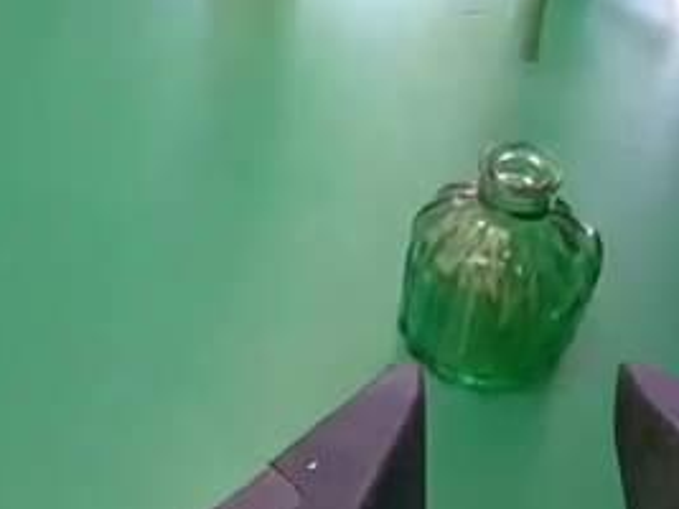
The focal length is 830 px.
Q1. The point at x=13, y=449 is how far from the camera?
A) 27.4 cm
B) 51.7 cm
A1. A) 27.4 cm

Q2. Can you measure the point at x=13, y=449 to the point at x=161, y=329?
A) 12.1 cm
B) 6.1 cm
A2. B) 6.1 cm

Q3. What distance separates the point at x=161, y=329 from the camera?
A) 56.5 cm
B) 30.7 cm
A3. B) 30.7 cm

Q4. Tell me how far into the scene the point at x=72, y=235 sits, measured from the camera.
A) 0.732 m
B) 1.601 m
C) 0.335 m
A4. C) 0.335 m

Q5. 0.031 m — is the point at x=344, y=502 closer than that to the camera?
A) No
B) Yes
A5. A) No

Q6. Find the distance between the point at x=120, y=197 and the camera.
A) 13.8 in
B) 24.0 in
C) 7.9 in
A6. A) 13.8 in

